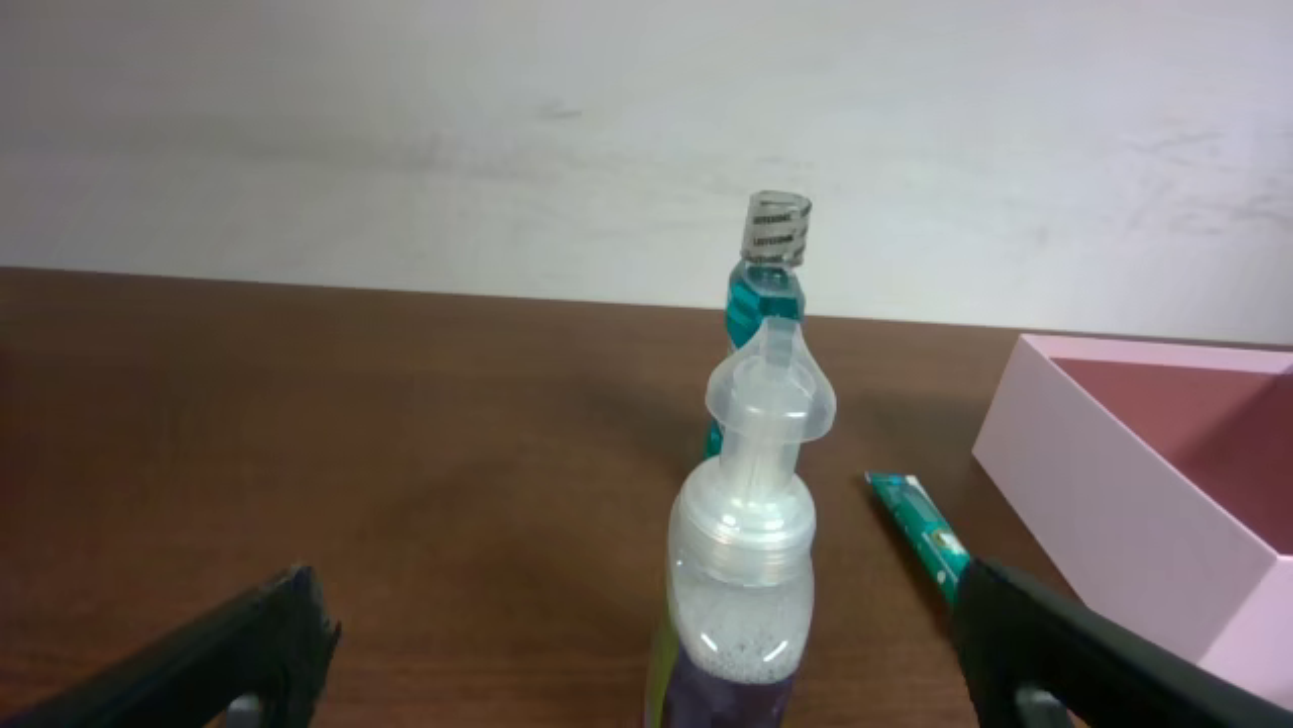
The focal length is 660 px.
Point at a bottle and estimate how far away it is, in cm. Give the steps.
Pixel: (742, 522)
Endpoints: (671, 516), (813, 536)
Apparent span = √((813 - 671)² + (536 - 516)²) = 143 px
Actual span ≈ 4.3 cm
Depth = focal length · actual span / apparent span = 660 · 4.3 / 143 = 19.8 cm
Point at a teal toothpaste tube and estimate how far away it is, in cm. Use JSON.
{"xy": [944, 557], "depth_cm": 34.2}
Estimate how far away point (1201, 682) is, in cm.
6.0
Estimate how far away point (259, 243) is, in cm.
59.5
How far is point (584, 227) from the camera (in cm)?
59.9
